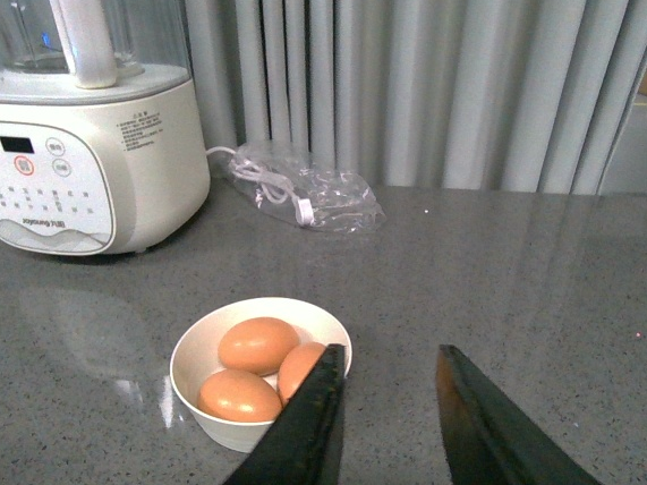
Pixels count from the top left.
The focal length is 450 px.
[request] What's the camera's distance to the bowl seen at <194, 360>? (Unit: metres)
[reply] Somewhere near 0.313 metres.
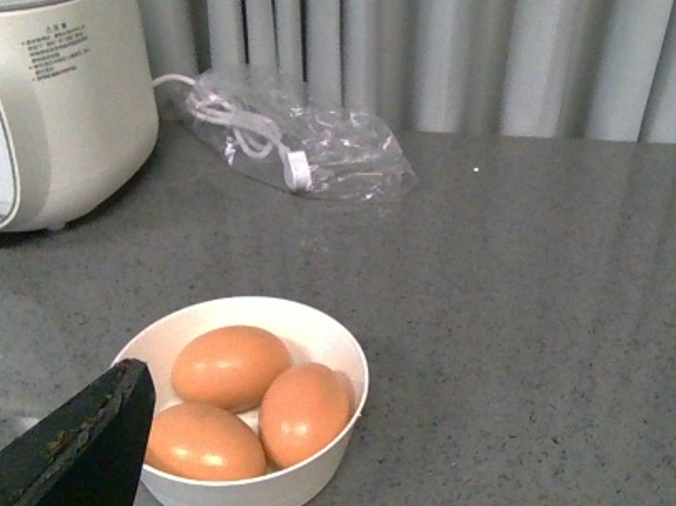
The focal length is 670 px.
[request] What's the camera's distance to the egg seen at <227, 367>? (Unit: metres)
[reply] Somewhere near 0.315 metres.
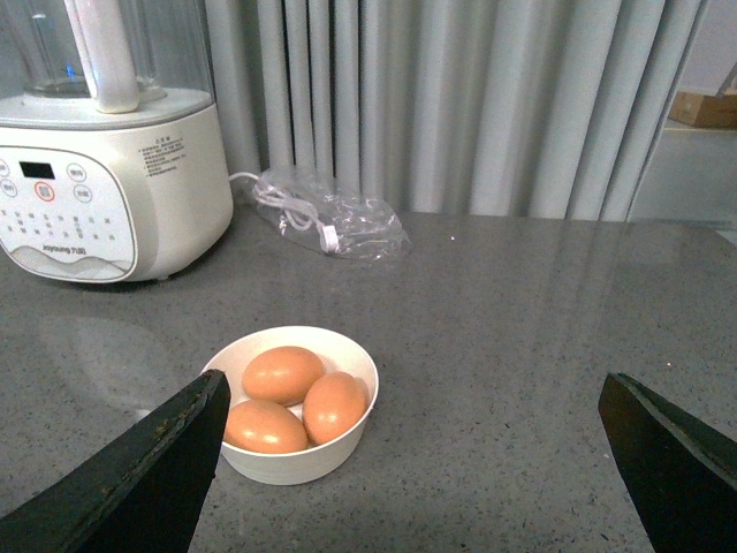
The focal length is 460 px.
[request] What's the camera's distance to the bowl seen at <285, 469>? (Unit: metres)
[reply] Somewhere near 0.263 metres.
